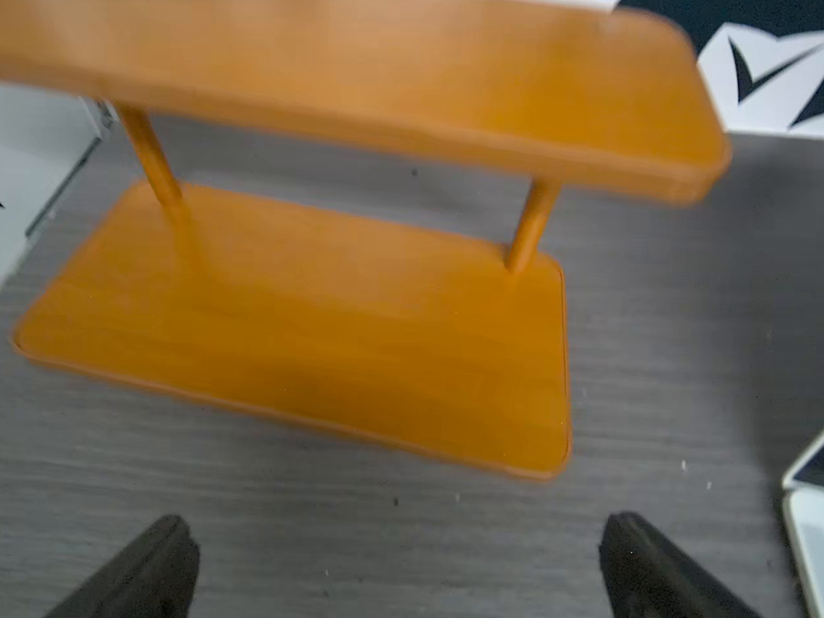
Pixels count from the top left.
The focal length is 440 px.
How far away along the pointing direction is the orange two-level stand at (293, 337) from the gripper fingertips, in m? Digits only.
0.135
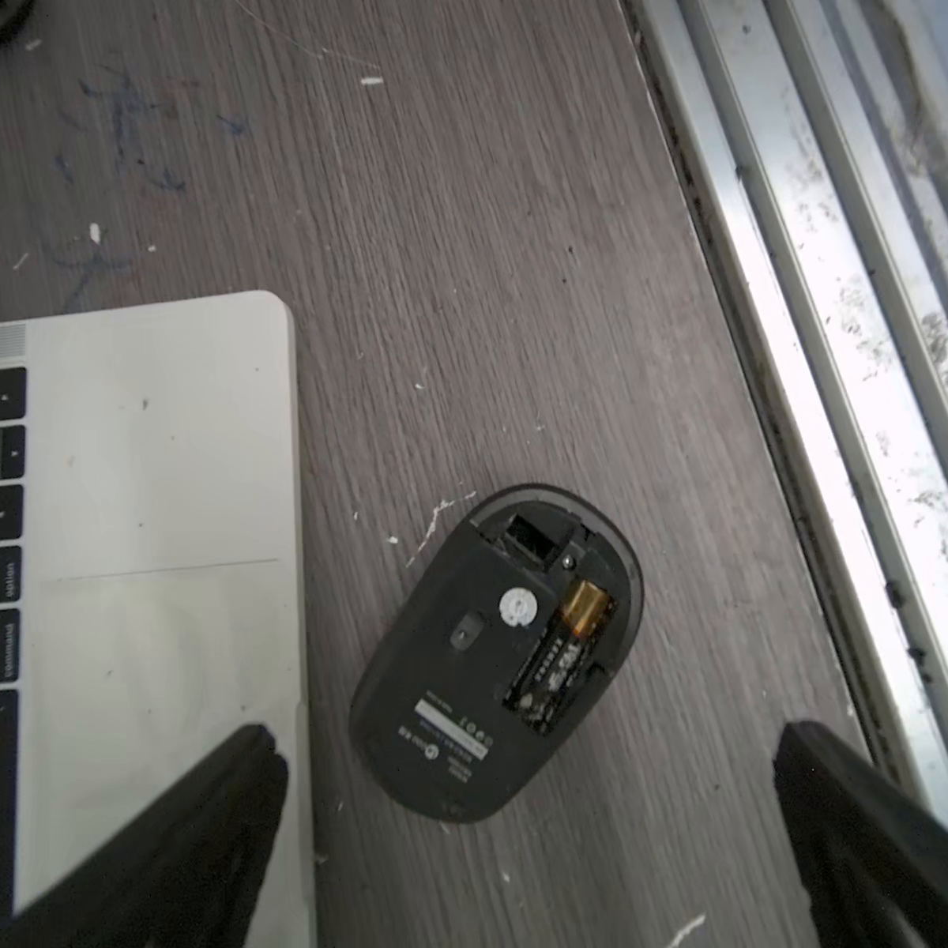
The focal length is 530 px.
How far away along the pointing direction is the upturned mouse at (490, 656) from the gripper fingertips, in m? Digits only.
0.045
